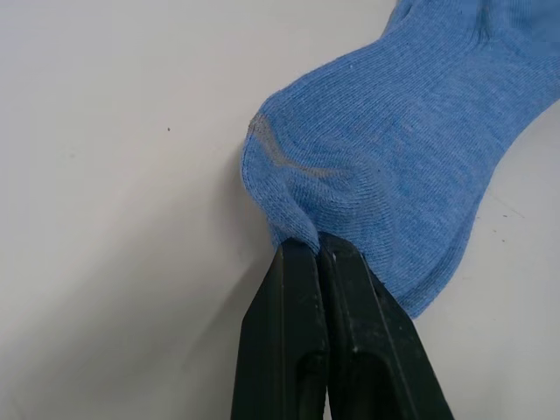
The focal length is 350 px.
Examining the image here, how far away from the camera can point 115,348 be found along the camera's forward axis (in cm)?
9.0

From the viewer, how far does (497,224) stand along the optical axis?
130mm

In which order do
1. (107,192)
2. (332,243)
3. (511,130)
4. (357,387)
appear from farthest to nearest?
(511,130) > (107,192) > (332,243) > (357,387)

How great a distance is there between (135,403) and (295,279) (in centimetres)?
5.4

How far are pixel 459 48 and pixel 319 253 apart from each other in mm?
133

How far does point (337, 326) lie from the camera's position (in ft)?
0.203

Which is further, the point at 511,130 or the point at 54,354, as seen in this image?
the point at 511,130

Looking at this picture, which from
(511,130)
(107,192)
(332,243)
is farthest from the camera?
(511,130)

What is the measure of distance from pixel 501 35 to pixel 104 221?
0.618ft

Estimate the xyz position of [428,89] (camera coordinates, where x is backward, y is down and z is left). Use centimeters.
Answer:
(-13.9, -4.7, -6.0)

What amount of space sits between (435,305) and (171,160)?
9.8 centimetres

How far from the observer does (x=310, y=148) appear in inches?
4.44

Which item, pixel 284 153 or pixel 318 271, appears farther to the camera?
pixel 284 153

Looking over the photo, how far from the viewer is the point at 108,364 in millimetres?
88

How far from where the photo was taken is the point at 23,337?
8.7cm

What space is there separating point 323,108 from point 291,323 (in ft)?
0.268

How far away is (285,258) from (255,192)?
0.081 ft

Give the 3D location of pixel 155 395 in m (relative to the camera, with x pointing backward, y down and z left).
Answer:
(-0.087, 0.047, 0.031)

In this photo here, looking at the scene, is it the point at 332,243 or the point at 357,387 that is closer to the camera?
the point at 357,387

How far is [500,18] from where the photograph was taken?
165mm

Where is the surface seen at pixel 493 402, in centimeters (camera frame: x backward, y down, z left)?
(-10.0, 5.7, -6.3)

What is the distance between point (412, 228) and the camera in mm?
109

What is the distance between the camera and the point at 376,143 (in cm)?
12.0
